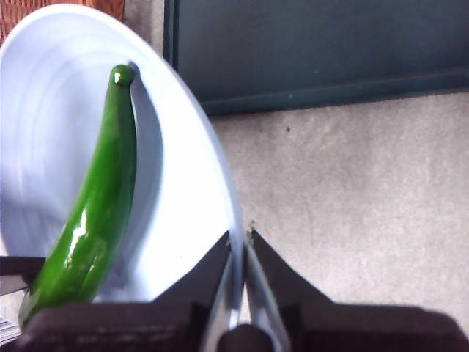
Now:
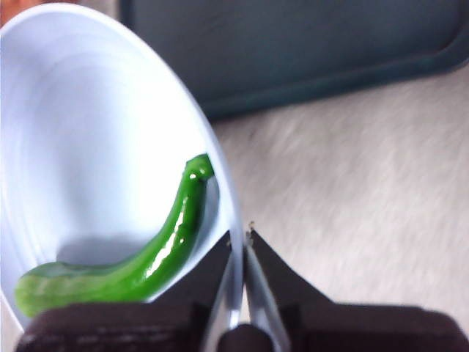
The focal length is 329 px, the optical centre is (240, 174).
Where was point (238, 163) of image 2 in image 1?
[272, 157]
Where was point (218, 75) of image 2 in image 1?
[261, 70]
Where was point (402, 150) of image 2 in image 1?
[439, 158]
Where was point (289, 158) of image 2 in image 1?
[324, 155]
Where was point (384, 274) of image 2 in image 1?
[408, 276]
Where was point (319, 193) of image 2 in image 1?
[351, 193]
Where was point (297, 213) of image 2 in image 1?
[327, 209]
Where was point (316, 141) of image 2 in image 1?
[353, 142]
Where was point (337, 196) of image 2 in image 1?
[369, 196]
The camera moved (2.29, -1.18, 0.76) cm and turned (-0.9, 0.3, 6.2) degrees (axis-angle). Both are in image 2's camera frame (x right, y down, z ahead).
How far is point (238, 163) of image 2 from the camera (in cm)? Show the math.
Same point in image 1: (272, 157)
Lens distortion: small
With the camera's turn undone = (272, 157) rotated by (0.9, -0.3, -6.2) degrees = (268, 149)
Parallax in x = 268 - 238 = 30 px
Pixels from centre = 268 - 240 = 28 px
Depth = (focal length · move right - pixels from centre · move ahead) / parallax = (329 · 2.29 - 28 · 0.76) / 30 = (753.41 - 21.28) / 30 = 732.13 / 30 = 24.4 cm
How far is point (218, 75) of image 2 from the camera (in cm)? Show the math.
Same point in image 1: (261, 70)
Lens distortion: small
With the camera's turn undone = (261, 70) rotated by (0.9, -0.3, -6.2) degrees = (248, 63)
Parallax in x = 248 - 218 = 30 px
Pixels from centre = 248 - 240 = 8 px
Depth = (focal length · move right - pixels from centre · move ahead) / parallax = (329 · 2.29 - 8 · 0.76) / 30 = (753.41 - 6.08) / 30 = 747.33 / 30 = 24.9 cm
